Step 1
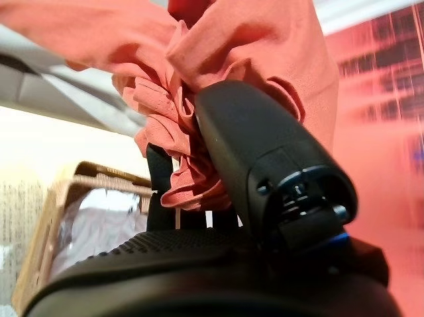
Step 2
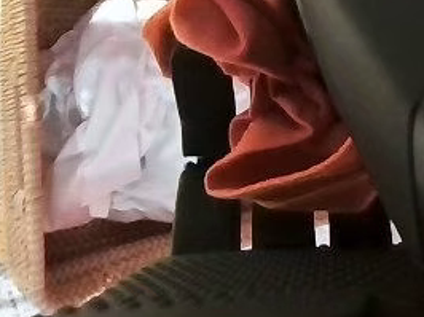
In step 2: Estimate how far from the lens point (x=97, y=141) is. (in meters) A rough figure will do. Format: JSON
{"answer_m": 0.47}
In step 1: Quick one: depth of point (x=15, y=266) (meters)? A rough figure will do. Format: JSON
{"answer_m": 0.42}
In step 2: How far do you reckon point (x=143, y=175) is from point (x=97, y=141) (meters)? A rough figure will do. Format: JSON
{"answer_m": 0.05}
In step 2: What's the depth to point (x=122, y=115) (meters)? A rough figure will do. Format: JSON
{"answer_m": 0.48}
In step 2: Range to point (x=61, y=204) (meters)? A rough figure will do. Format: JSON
{"answer_m": 0.47}
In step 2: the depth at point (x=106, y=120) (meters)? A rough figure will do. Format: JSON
{"answer_m": 0.47}
